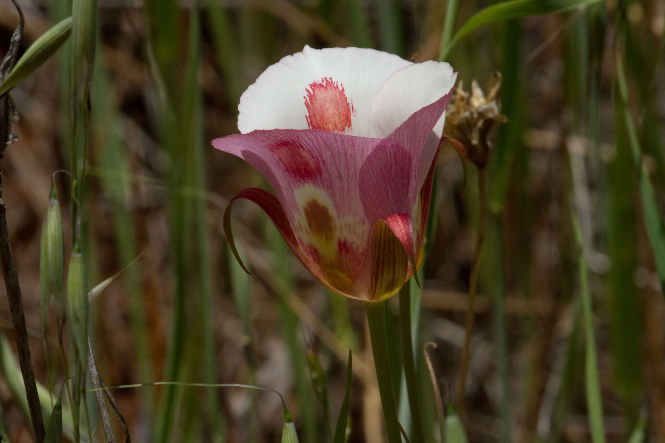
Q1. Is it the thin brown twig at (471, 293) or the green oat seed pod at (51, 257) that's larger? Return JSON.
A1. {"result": "thin brown twig"}

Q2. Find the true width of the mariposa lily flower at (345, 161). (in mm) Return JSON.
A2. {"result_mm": 41}

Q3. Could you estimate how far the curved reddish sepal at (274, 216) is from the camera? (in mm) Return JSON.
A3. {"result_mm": 159}

